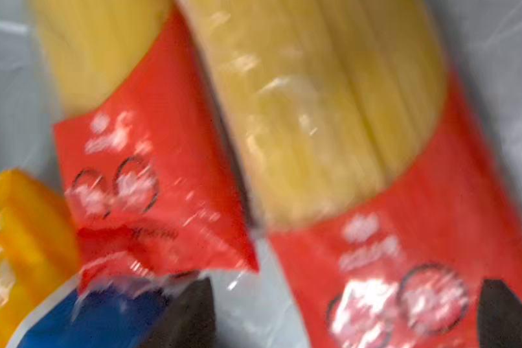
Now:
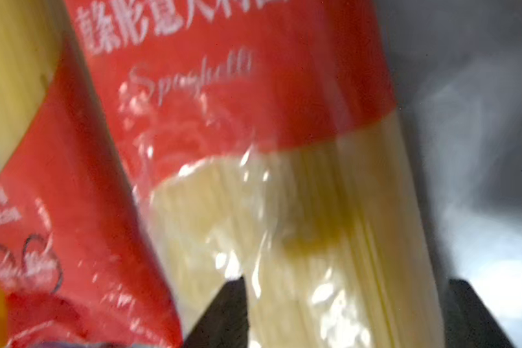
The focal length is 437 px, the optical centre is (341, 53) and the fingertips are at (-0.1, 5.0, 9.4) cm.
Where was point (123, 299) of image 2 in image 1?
[213, 216]
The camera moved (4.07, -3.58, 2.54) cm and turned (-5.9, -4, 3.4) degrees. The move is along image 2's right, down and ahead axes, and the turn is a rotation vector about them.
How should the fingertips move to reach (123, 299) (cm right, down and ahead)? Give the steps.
In image 1: (213, 216)
Lens distortion: small
With the camera's turn undone = (213, 216) rotated by (5.9, 4, -3.4) degrees = (257, 170)
Shift in x = 257 - 123 = 134 px
Pixels from centre = 257 - 341 = -84 px
Depth = (focal length * move right - pixels from centre * move ahead) / shift = (437 * 4.07 - (-84) * 2.54) / 134 = (1778.59 - (-213.36)) / 134 = 1991.95 / 134 = 14.9 cm
Right of the camera ≈ -7.5 cm
Down from the camera ≈ 7.9 cm
From the fingertips = (right, down, depth) - fingertips = (-7.5, 7.9, 14.9) - (-0.1, 5.0, 9.4) = (-7.4, 2.9, 5.5) cm
Between the fingers? no
